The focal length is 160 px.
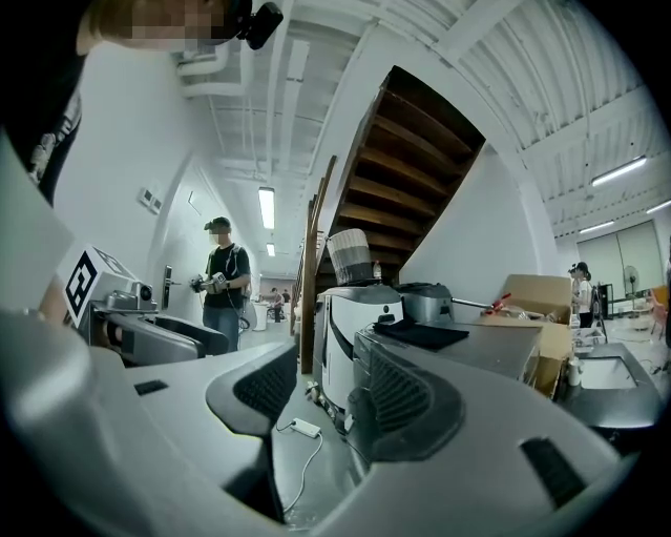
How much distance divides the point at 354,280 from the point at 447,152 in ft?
5.32

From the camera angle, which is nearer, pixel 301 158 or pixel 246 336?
pixel 301 158

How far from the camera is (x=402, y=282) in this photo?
2.18m

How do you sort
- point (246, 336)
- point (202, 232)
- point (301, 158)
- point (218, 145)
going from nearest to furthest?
point (218, 145), point (202, 232), point (301, 158), point (246, 336)

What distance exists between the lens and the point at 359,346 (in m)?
0.61

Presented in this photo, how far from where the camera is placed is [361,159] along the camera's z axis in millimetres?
1139

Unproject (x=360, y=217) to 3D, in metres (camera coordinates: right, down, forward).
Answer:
(0.252, -0.516, 1.534)

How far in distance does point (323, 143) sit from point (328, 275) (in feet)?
5.09

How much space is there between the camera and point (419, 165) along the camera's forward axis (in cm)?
129.4

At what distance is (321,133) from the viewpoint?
113.9 cm

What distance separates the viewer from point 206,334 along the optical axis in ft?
0.45

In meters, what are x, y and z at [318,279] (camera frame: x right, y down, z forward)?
(-0.225, 0.140, 2.104)

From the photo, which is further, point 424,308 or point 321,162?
point 321,162

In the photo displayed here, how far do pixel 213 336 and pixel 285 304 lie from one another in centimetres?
484.7

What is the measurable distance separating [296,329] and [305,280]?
804 mm

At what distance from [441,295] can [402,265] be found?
921 mm

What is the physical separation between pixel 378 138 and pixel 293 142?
2.959 ft

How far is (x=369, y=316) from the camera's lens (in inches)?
38.04

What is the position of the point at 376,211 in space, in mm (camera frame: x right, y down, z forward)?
(436, -605, 1606)

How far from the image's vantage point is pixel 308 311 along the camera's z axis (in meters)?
1.92

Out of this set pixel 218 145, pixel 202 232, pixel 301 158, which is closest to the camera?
pixel 218 145

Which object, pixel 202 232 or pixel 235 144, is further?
pixel 202 232

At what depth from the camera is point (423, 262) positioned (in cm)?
186.5
